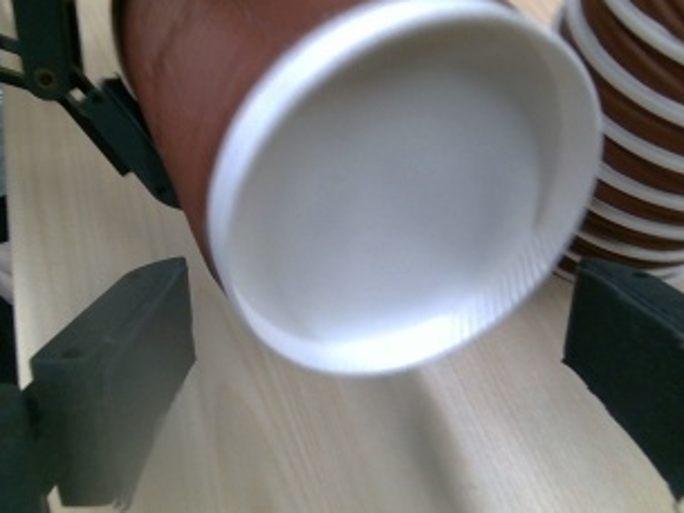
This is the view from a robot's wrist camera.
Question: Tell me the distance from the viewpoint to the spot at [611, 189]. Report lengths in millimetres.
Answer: 143

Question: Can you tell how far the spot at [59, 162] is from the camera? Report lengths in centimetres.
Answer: 22.2

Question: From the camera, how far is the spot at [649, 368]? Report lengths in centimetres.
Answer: 7.5

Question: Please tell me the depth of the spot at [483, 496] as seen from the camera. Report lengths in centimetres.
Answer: 15.4

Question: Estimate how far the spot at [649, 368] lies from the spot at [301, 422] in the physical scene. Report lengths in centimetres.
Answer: 11.6

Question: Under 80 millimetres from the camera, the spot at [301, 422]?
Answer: no

